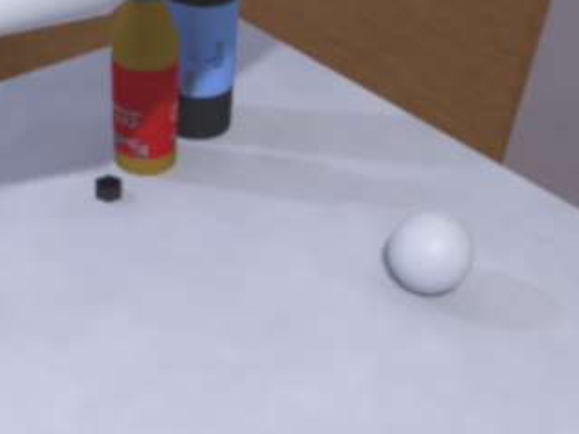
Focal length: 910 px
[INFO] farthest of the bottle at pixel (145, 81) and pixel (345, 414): bottle at pixel (145, 81)
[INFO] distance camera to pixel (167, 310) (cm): 58.4
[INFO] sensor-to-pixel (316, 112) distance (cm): 79.8
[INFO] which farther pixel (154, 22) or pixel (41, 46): pixel (41, 46)
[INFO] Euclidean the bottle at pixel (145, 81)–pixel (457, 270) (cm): 25.4
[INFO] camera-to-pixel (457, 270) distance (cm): 59.2
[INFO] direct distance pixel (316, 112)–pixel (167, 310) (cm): 28.0
